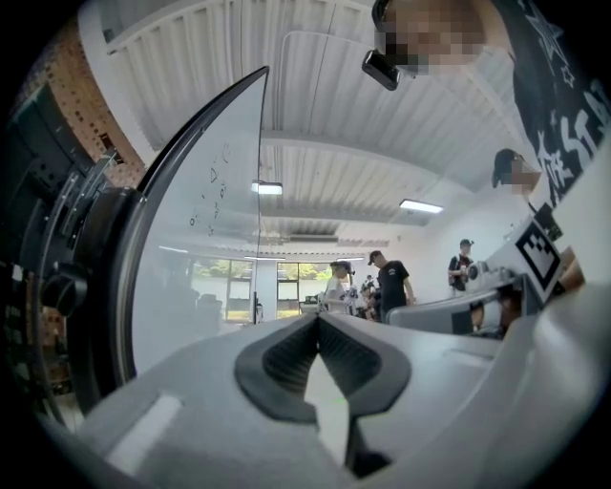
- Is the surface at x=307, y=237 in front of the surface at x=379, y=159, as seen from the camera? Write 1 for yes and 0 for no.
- 0
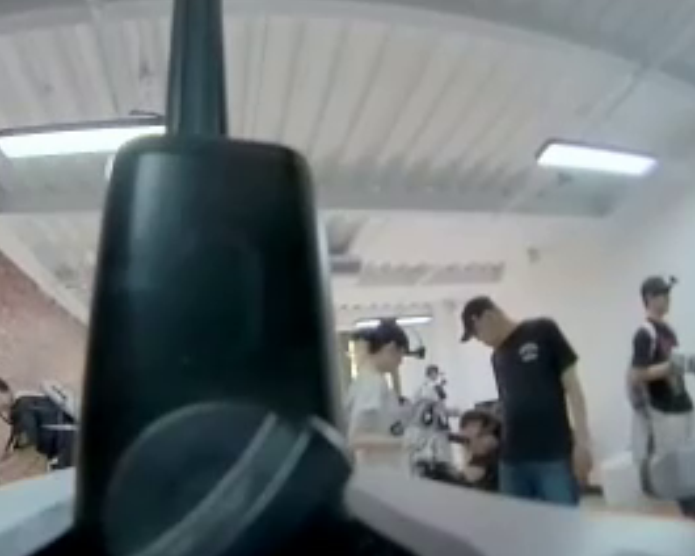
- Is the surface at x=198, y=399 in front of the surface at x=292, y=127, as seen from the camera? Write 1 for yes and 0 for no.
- 1
